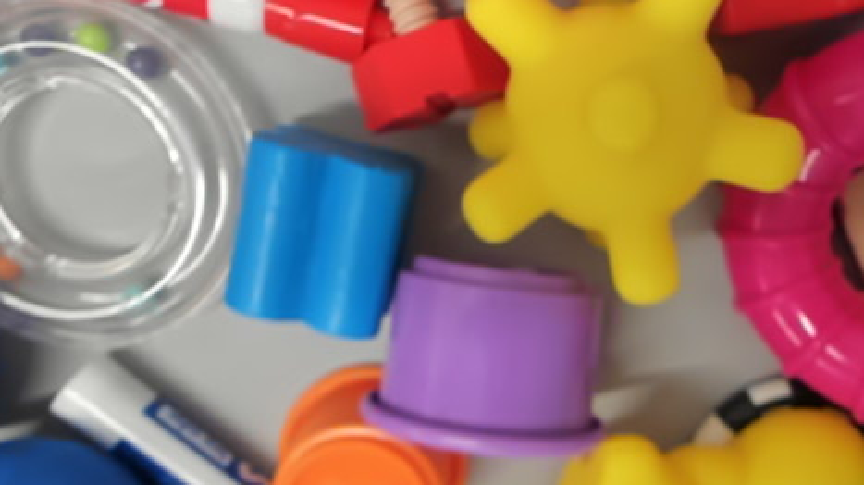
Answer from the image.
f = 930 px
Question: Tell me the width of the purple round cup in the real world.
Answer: I'd estimate 4.6 centimetres.

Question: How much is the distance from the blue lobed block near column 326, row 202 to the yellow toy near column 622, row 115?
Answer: About 7.1 centimetres apart.

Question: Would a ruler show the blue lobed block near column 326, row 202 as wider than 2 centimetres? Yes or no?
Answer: Yes

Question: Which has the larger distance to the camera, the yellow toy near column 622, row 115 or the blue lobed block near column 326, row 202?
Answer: That's the blue lobed block.

